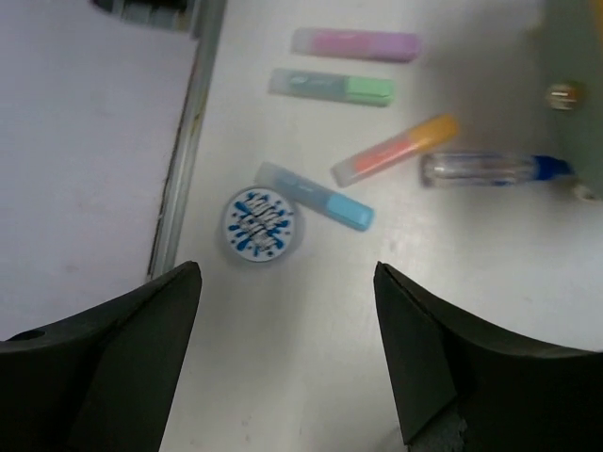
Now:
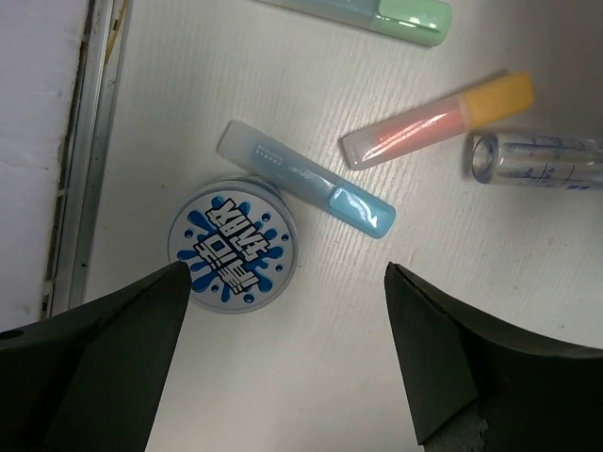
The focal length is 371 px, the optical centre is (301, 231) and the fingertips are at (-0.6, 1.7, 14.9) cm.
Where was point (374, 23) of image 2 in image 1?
[346, 97]
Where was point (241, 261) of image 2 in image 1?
[265, 230]
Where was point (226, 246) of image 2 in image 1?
[256, 221]
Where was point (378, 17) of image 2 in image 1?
[348, 94]
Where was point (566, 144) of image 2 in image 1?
[488, 155]
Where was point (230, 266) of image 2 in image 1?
[258, 233]
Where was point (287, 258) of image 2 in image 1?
[293, 227]
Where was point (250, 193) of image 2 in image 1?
[270, 190]
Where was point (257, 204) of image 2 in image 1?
[274, 196]
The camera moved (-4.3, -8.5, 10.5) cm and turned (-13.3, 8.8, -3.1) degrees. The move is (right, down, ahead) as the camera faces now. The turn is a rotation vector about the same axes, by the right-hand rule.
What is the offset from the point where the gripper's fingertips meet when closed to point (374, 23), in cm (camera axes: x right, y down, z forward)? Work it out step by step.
In image 1: (346, 97)
Lens distortion: small
Corrected for the turn = (346, 97) rotated by (13.3, -8.8, 3.1) degrees = (301, -8)
Shift in x = 301 - 374 = -73 px
Pixels from centre = 301 - 301 = 0 px
Depth = (focal length · move right - pixels from centre · move ahead) / shift = (371 · (-4.3) - 0 · 10.5) / (-73) = (-1595.3 - 0) / (-73) = -1595.3 / (-73) = 21.9 cm
Right of the camera ≈ 4.4 cm
Down from the camera ≈ -12.5 cm
Offset = (right, down, depth) - fingertips = (4.4, -12.5, 21.9) - (-0.6, 1.7, 14.9) = (5.0, -14.2, 7.0) cm
Would closing now pinch that exact spot? no
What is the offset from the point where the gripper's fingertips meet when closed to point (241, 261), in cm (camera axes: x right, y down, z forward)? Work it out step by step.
In image 1: (265, 230)
Lens distortion: small
Corrected for the turn = (265, 230) rotated by (13.3, -8.8, 3.1) degrees = (206, 137)
Shift in y = 137 - 261 = -124 px
Pixels from centre = 137 - 231 = -94 px
Depth = (focal length · move down - pixels from centre · move ahead) / shift = (371 · (-8.5) - (-94) · 10.5) / (-124) = (-3153.5 - (-987)) / (-124) = -2166.5 / (-124) = 17.5 cm
Right of the camera = (x - centre x) · depth / focal length = (241 - 301) · 17.5 / 371 = -2.8 cm
Down from the camera = (y - centre y) · depth / focal length = (261 - 231) · 17.5 / 371 = 1.4 cm
Offset = (right, down, depth) - fingertips = (-2.8, 1.4, 17.5) - (-0.6, 1.7, 14.9) = (-2.2, -0.3, 2.6) cm
Would closing now pinch that exact spot? no
